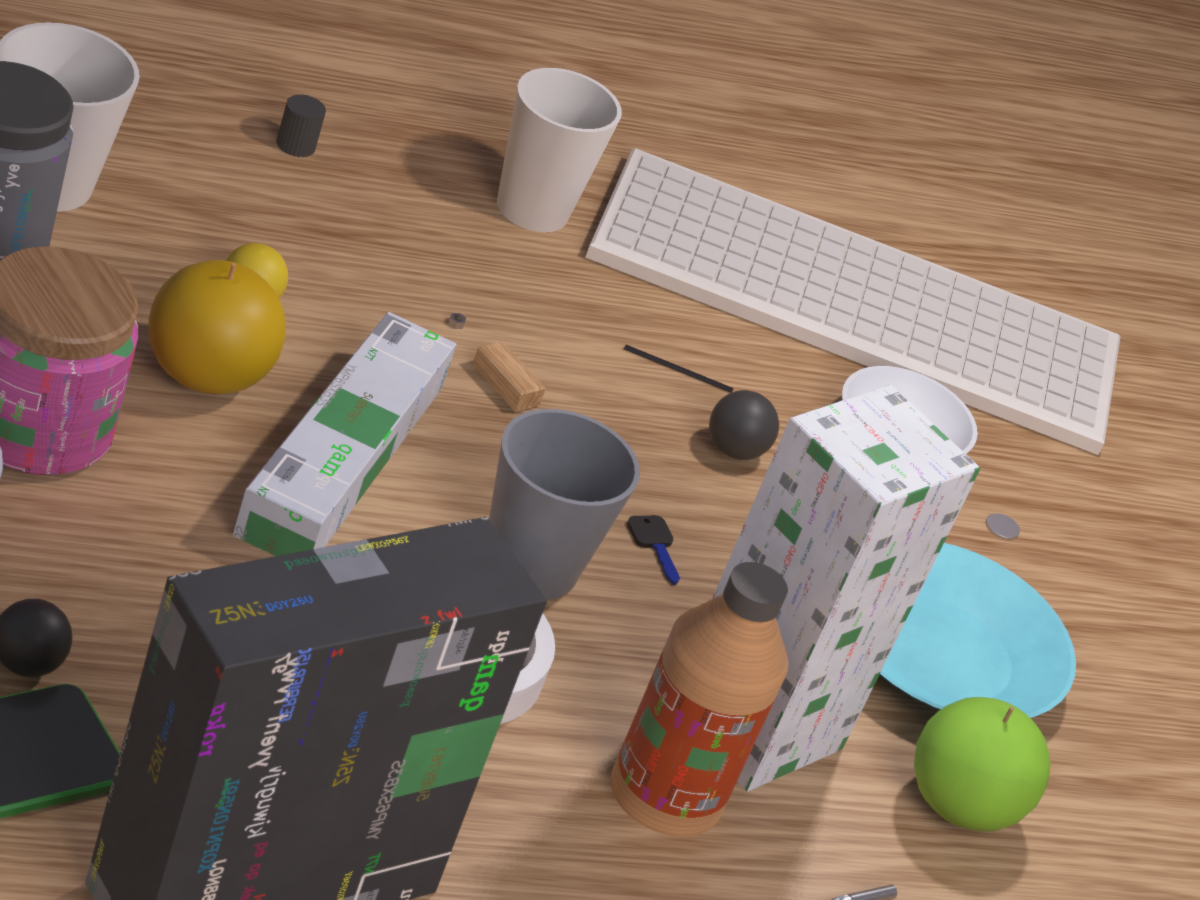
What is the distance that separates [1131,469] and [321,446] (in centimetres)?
57.3

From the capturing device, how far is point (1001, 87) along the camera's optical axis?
7.351ft

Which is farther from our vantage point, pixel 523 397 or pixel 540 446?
pixel 523 397

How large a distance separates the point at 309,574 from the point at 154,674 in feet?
0.268

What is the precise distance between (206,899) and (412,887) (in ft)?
0.413

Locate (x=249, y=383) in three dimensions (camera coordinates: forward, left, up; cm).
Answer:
(167.5, 20.1, 3.8)

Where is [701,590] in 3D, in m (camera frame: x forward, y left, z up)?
(1.689, -0.059, -0.081)

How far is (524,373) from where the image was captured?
5.801 feet

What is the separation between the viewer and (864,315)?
1.920m

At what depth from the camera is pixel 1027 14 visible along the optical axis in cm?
234.3

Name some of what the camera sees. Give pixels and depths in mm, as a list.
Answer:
- jar [62,358]: 1546 mm

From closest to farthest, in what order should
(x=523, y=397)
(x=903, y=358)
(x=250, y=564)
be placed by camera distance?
(x=250, y=564) → (x=523, y=397) → (x=903, y=358)

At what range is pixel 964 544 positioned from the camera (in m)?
1.793

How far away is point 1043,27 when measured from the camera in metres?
2.334

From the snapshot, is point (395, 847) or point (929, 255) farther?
point (929, 255)

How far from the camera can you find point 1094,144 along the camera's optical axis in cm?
221.5

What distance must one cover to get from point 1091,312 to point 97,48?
0.712 m

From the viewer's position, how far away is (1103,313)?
2039 mm
